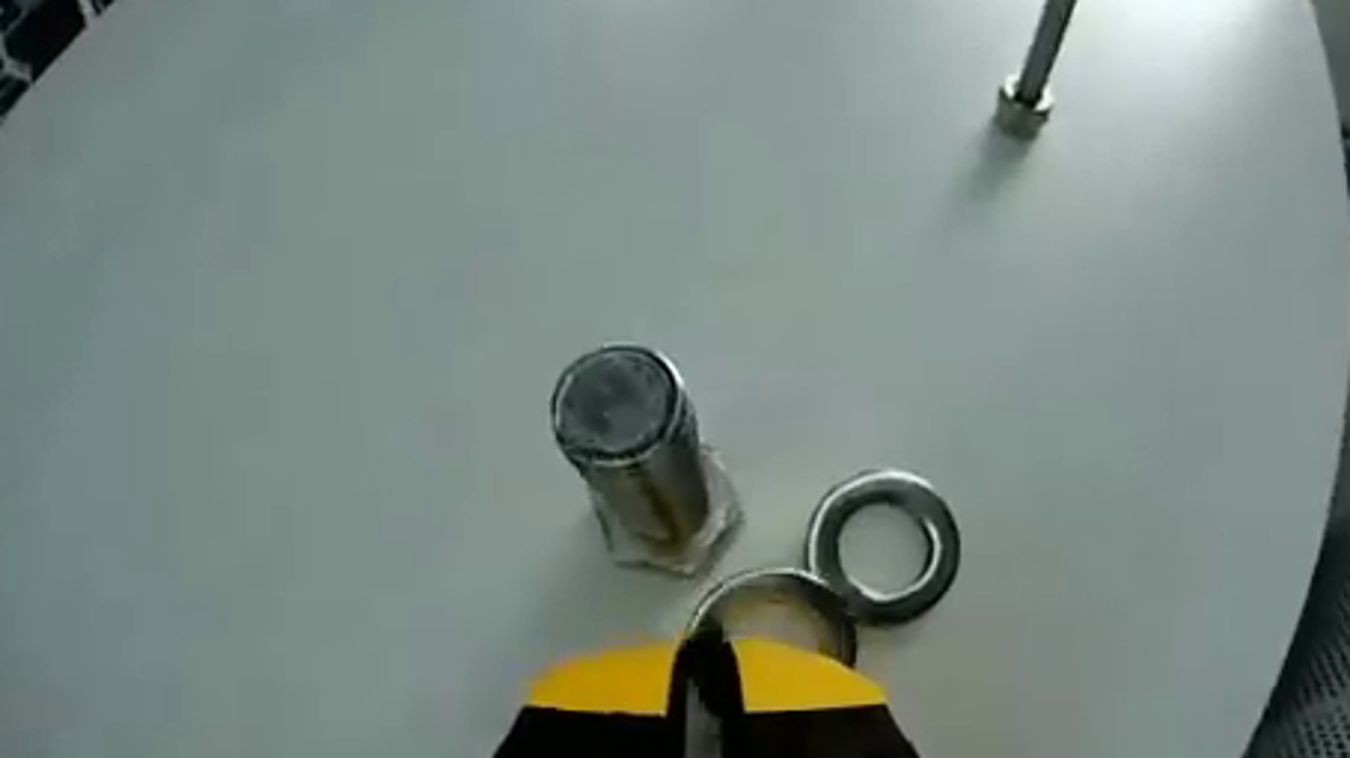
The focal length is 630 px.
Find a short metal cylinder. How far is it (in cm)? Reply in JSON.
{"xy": [622, 405], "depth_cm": 8.4}
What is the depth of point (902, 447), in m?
0.147
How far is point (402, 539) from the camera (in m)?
0.146
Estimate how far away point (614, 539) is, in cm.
13.8
